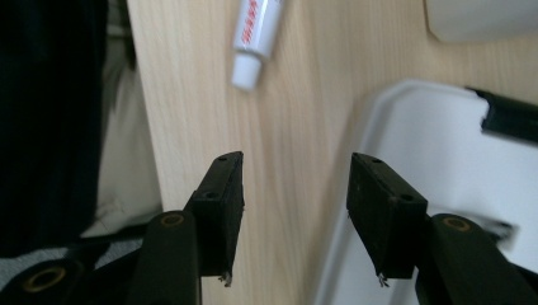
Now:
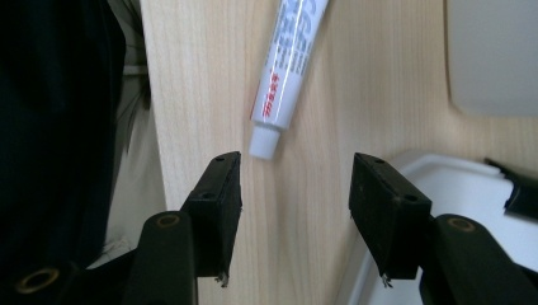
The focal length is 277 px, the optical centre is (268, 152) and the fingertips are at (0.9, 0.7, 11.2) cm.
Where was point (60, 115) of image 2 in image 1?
[42, 65]
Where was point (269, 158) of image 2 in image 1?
[252, 87]
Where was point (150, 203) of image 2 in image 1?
[140, 161]
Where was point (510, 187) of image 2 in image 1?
[486, 107]
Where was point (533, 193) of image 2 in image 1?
[507, 112]
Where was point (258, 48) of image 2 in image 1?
out of view
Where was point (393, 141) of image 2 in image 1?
[374, 73]
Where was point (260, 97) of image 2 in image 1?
[240, 23]
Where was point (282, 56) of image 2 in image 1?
out of view
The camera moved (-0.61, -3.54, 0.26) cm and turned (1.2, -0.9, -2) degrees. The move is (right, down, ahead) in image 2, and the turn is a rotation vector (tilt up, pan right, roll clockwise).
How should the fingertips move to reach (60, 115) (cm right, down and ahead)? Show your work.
Same point in image 1: (42, 65)
Lens distortion: small
Without the rotation = (42, 65) rotated by (-1.2, 0.9, 2) degrees = (54, 65)
Parallax in y = 65 - 115 = -50 px
Pixels from centre = 65 - 152 = -87 px
Depth = (focal length * move down - pixels from centre * move ahead) / parallax = (277 * (-3.54) - (-87) * 0.26) / (-50) = (-980.58 - (-22.62)) / (-50) = -957.96 / (-50) = 19.2 cm
Right of the camera ≈ -14.6 cm
Down from the camera ≈ -2.6 cm
Offset = (right, down, depth) - fingertips = (-14.6, -2.6, 19.2) - (0.9, 0.7, 11.2) = (-15.5, -3.3, 8.0) cm
Would the fingertips close on that exact spot? no
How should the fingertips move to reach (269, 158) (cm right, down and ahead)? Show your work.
Same point in image 1: (252, 87)
Lens distortion: small
Without the rotation = (252, 87) rotated by (-1.2, 0.9, 2) degrees = (259, 93)
Parallax in y = 93 - 158 = -65 px
Pixels from centre = 93 - 152 = -59 px
Depth = (focal length * move down - pixels from centre * move ahead) / parallax = (277 * (-3.54) - (-59) * 0.26) / (-65) = (-980.58 - (-15.34)) / (-65) = -965.24 / (-65) = 14.8 cm
Right of the camera = (x - centre x) * depth / focal length = (269 - 268) * 14.8 / 277 = 0.1 cm
Down from the camera = (y - centre y) * depth / focal length = (158 - 152) * 14.8 / 277 = 0.3 cm
Offset = (right, down, depth) - fingertips = (0.1, 0.3, 14.8) - (0.9, 0.7, 11.2) = (-0.8, -0.4, 3.6) cm
Would the fingertips close on that exact spot? no
